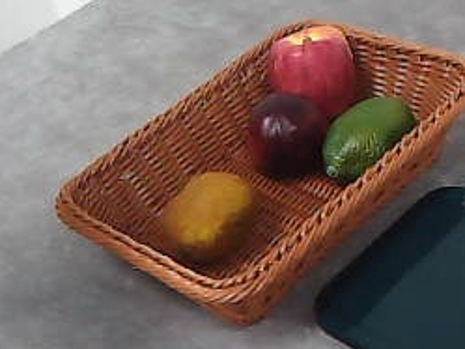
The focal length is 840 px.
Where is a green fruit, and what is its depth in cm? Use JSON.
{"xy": [365, 133], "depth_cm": 58.9}
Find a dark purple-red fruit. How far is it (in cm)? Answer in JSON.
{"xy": [288, 129], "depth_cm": 60.6}
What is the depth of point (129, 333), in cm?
57.2
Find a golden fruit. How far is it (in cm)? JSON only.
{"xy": [210, 211], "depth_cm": 55.6}
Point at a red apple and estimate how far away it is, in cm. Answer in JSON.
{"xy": [312, 68], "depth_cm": 63.9}
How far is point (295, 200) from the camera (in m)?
0.63
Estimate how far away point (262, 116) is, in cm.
61.4
